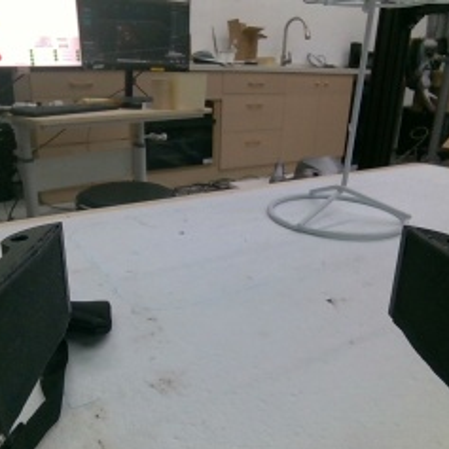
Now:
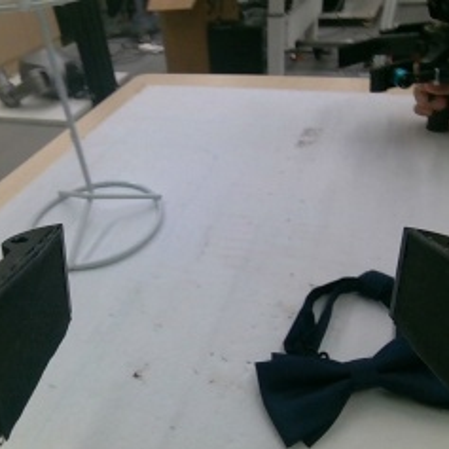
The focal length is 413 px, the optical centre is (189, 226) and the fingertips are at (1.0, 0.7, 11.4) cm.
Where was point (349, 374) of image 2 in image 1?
out of view
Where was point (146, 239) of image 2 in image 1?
[382, 236]
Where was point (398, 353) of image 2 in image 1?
out of view
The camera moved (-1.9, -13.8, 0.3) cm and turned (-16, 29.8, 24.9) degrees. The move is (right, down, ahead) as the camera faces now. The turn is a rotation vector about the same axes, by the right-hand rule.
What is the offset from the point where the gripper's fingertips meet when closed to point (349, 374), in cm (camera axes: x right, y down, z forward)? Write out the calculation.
Same point in image 1: out of view, so can't triangulate
Estimated depth ~ 23.6 cm
Right of the camera = (x - centre x) * depth / focal length = (349 - 189) * 23.6 / 413 = 9.1 cm
Down from the camera = (y - centre y) * depth / focal length = (374 - 226) * 23.6 / 413 = 8.5 cm
Offset = (right, down, depth) - fingertips = (9.1, 8.5, 23.6) - (1.0, 0.7, 11.4) = (8.1, 7.8, 12.2) cm
Between the fingers? no
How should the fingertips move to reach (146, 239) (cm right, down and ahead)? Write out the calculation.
Same point in image 1: (382, 236)
Lens distortion: small
With the camera's turn undone = (382, 236) rotated by (16, -29.8, -24.9) degrees = (125, 89)
Parallax in y = 89 - 239 = -150 px
Pixels from centre = 89 - 226 = -137 px
Depth = (focal length * move down - pixels from centre * move ahead) / parallax = (413 * (-13.8) - (-137) * 0.3) / (-150) = (-5699.4 - (-41.1)) / (-150) = -5658.3 / (-150) = 37.7 cm
Right of the camera = (x - centre x) * depth / focal length = (146 - 189) * 37.7 / 413 = -3.9 cm
Down from the camera = (y - centre y) * depth / focal length = (239 - 226) * 37.7 / 413 = 1.2 cm
Offset = (right, down, depth) - fingertips = (-3.9, 1.2, 37.7) - (1.0, 0.7, 11.4) = (-4.9, 0.5, 26.3) cm
Between the fingers? no
